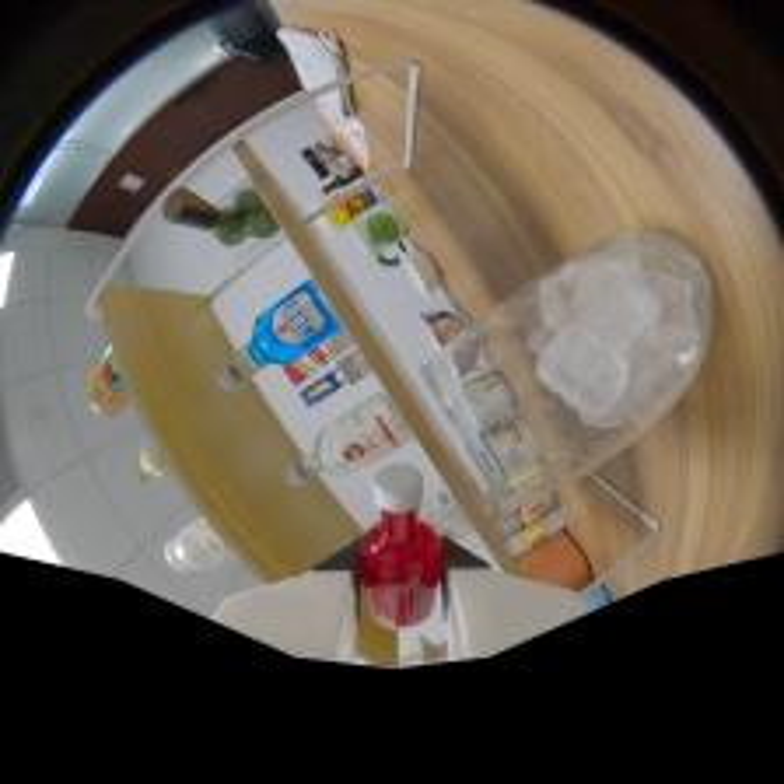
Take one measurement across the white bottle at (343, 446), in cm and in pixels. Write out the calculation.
Actual size ≈ 3.2 cm
Opposite edges: (331, 424), (355, 467)
Size in the image = sqrt((355 - 331)^2 + (467 - 424)^2) = 49 px
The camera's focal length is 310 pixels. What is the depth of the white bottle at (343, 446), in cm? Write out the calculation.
Depth = focal length * actual size / size in the image = 310 * 3.2 / 49 = 20.2 cm
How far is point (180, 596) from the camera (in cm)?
107.0
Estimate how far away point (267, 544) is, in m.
0.219
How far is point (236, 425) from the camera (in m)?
0.276
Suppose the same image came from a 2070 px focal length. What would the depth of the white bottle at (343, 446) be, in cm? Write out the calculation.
Depth = focal length * actual size / size in the image = 2070 * 3.2 / 49 = 135.2 cm
